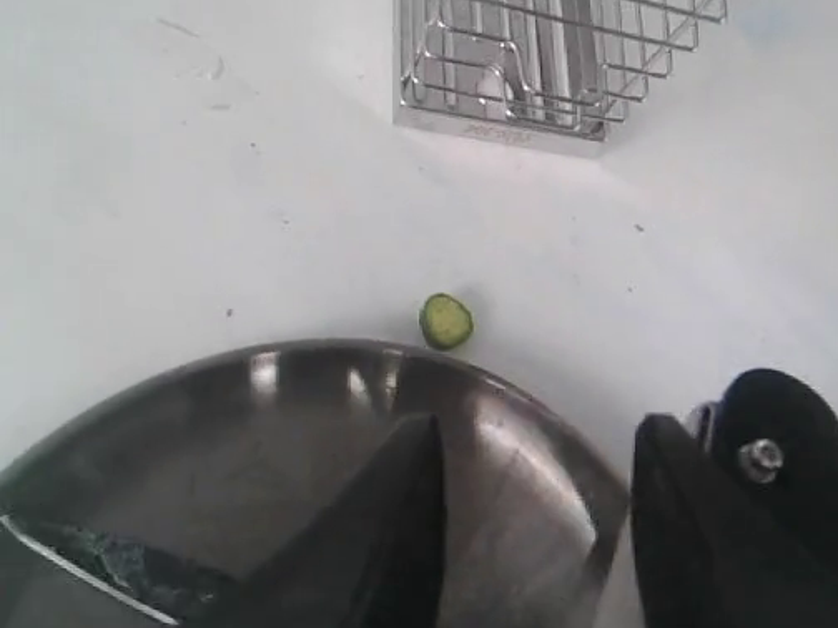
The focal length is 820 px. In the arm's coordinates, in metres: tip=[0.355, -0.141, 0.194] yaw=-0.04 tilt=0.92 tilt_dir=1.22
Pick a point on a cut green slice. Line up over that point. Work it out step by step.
Cut green slice: at (448, 319)
Spot straight below the gripper: (324, 602)
Offset right in the picture ≈ 0.032 m
Offset up in the picture ≈ 0.099 m
Picture right, in the arm's axes = (cos(yaw), sin(yaw)) = (cos(-0.04), sin(-0.04)) = (0.999, -0.040)
Picture up, in the arm's axes = (-sin(yaw), cos(yaw)) = (0.040, 0.999)
Move = offset right × picture right + offset up × picture up = 0.032 × (0.999, -0.040) + 0.099 × (0.040, 0.999) = (0.036, 0.098) m
New position = tip + move = (0.355, -0.141) + (0.036, 0.098) = (0.391, -0.043) m
Length of the move = √(0.036² + 0.098²) = 0.104 m
Lined up to begin with (within 0.02 m)? 0.104 ≥ 0.02, so no
